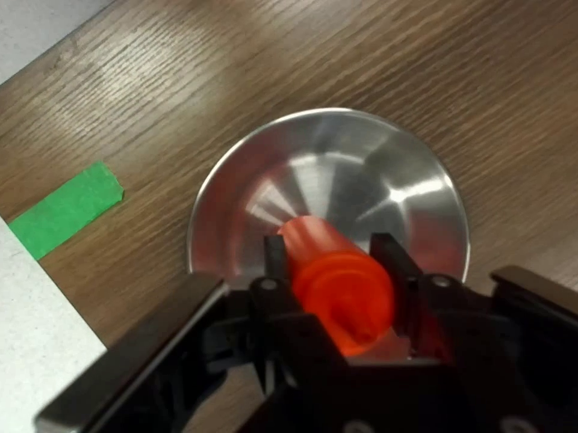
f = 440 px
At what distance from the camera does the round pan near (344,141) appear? 23.0 centimetres
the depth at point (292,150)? 23.0 centimetres
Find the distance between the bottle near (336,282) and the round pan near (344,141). 11.7 centimetres
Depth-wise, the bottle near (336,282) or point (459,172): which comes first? the bottle near (336,282)
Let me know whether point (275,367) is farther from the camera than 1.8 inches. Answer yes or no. yes
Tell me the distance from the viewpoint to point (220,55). 23.0 centimetres
